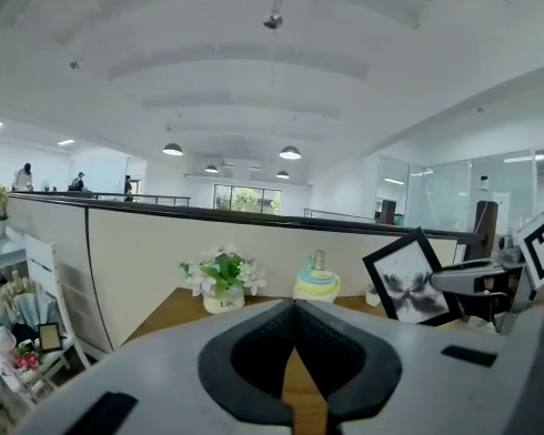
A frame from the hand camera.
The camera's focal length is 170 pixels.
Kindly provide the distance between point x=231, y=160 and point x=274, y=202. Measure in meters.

2.02

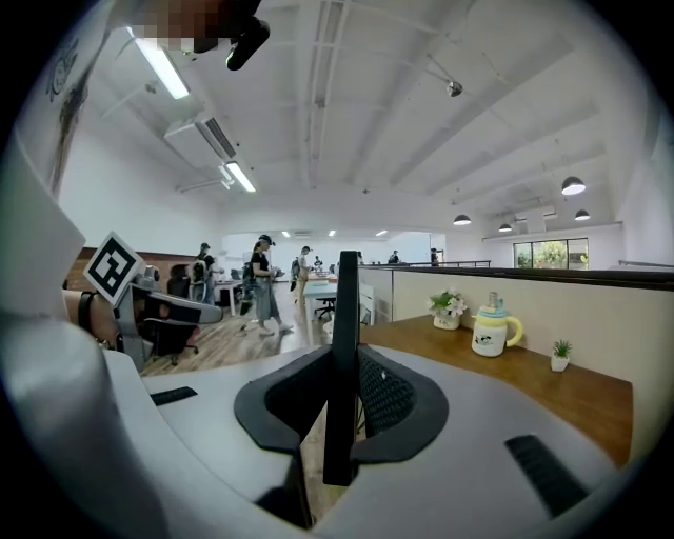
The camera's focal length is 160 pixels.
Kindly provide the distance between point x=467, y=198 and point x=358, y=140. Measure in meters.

4.29

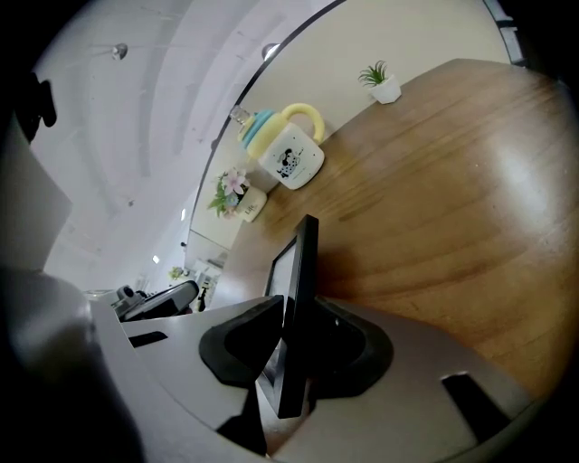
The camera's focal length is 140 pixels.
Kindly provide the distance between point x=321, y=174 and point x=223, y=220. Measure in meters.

0.65

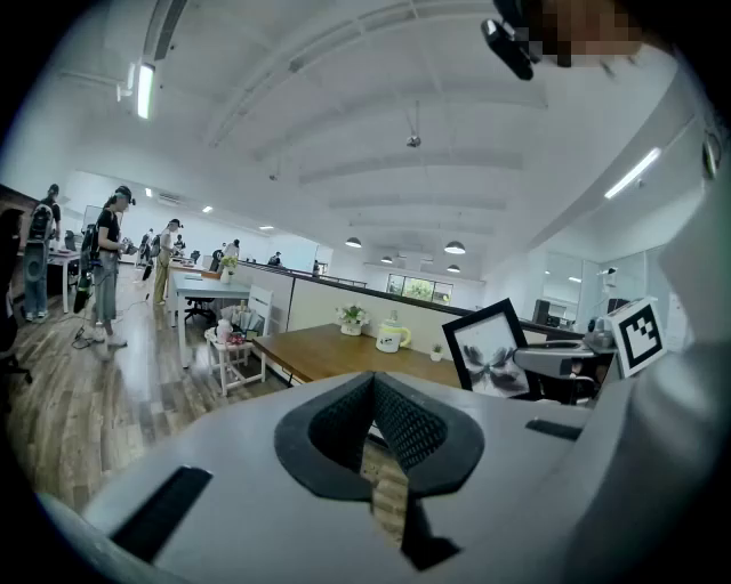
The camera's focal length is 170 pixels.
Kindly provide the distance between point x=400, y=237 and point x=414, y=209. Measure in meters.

1.61

